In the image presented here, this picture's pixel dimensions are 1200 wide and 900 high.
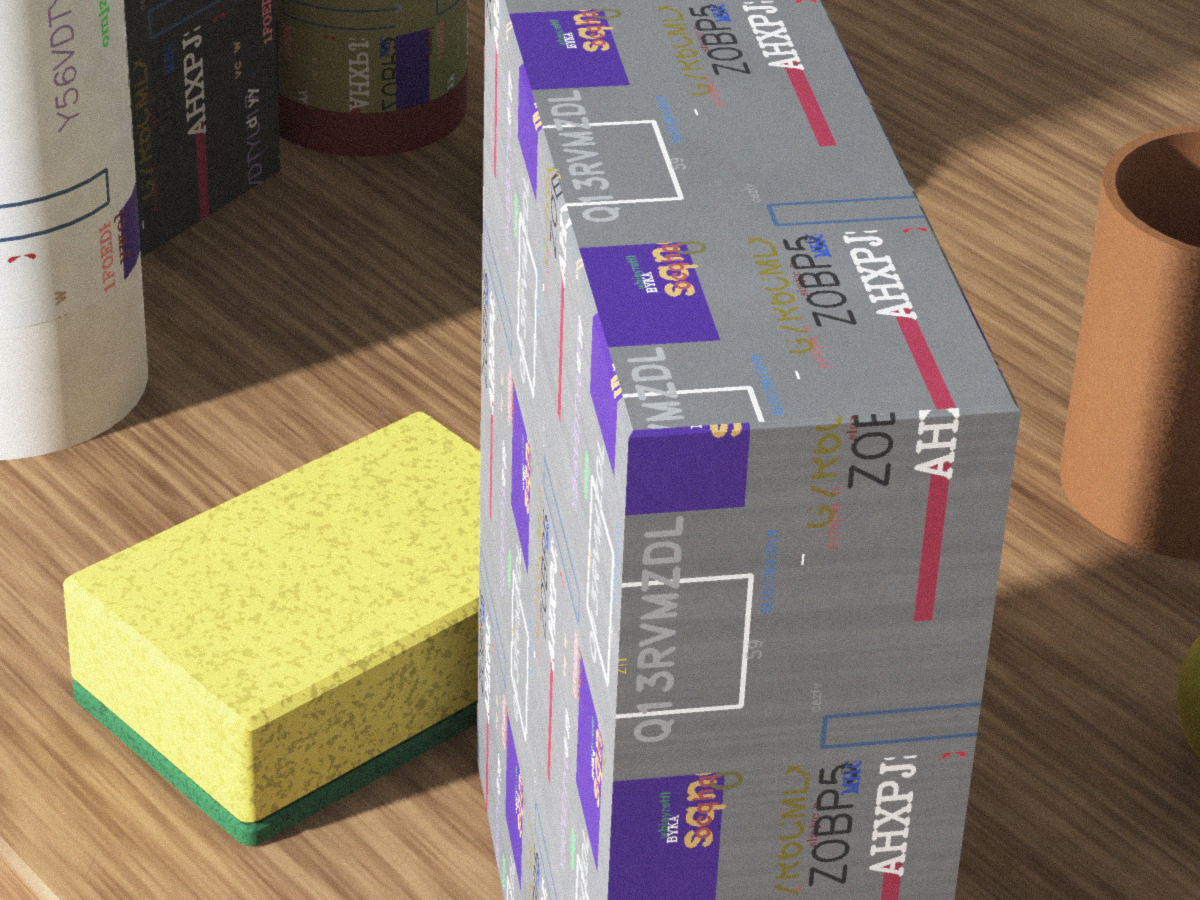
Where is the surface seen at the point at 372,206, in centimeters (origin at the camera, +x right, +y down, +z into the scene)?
(-6.7, -7.2, 88.5)

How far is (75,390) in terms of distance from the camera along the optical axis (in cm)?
77.3

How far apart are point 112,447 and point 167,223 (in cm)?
10.2

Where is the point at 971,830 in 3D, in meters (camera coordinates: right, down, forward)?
(0.083, 0.085, 0.673)

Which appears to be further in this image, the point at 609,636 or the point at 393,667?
the point at 393,667

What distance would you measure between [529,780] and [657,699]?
123 mm

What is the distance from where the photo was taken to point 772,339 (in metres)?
0.462

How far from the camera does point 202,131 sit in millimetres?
860

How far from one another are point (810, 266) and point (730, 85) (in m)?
0.060

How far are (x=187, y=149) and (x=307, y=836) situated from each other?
0.863 ft

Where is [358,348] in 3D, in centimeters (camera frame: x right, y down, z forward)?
(-6.6, -2.8, 82.4)

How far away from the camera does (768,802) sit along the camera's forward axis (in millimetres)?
487

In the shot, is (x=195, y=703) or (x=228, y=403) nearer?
(x=195, y=703)

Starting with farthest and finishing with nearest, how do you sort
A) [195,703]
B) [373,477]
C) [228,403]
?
[228,403] → [373,477] → [195,703]

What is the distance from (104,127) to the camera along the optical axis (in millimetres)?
743

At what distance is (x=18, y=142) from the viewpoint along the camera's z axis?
72.5cm

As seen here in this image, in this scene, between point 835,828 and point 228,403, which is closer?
point 835,828

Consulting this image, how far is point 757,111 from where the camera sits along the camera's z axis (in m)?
0.520

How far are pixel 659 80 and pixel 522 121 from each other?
2.5cm

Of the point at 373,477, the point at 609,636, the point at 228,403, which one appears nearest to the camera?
the point at 609,636

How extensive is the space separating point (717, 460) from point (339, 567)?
253mm

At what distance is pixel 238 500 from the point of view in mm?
705

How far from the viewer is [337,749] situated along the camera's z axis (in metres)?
0.664
